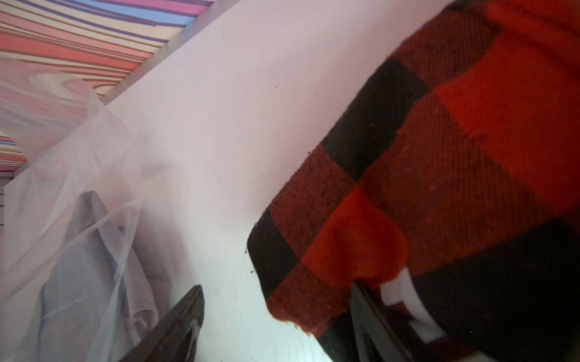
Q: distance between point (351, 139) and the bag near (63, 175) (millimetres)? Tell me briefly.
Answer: I get 426 mm.
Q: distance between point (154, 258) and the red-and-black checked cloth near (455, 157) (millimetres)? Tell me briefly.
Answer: I get 224 mm.
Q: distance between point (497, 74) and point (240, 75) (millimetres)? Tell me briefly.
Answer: I get 144 mm.
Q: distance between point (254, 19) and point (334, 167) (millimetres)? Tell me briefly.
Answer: I get 134 mm.
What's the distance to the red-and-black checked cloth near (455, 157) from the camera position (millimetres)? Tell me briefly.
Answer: Around 67 mm.
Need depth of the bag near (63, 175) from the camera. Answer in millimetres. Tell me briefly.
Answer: The camera is 310 mm from the bag near (63, 175).
